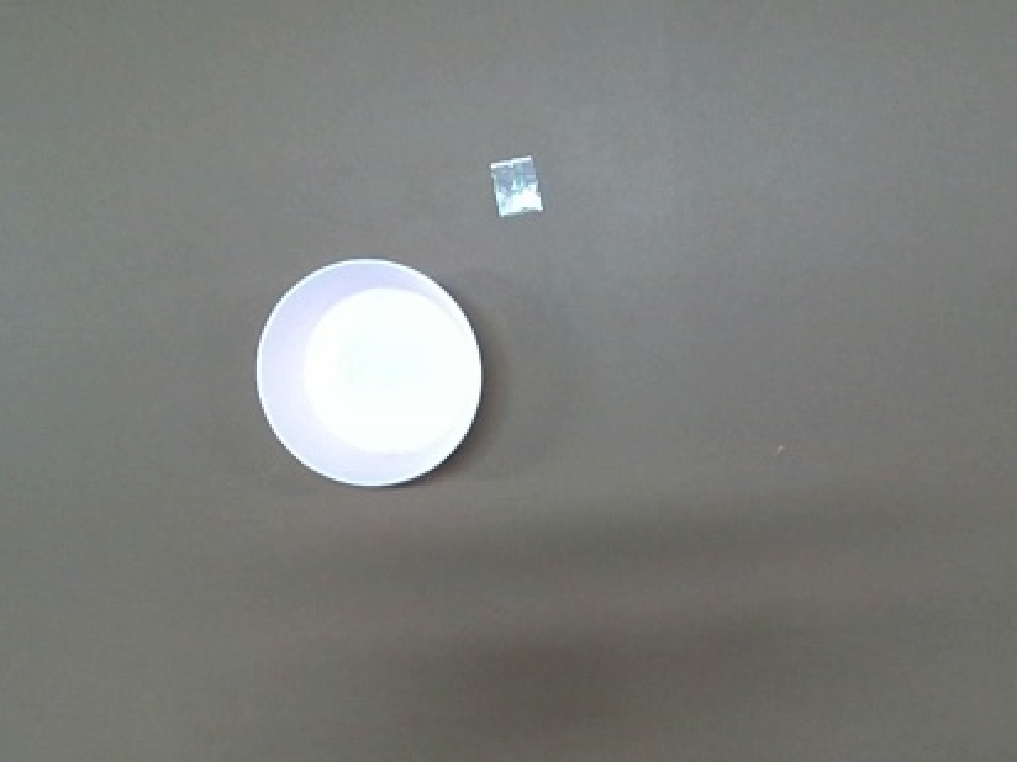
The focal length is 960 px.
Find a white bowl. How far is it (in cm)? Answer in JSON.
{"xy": [369, 356], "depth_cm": 53.6}
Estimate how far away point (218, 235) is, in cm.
53.3
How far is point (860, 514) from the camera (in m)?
0.54
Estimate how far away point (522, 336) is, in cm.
53.3
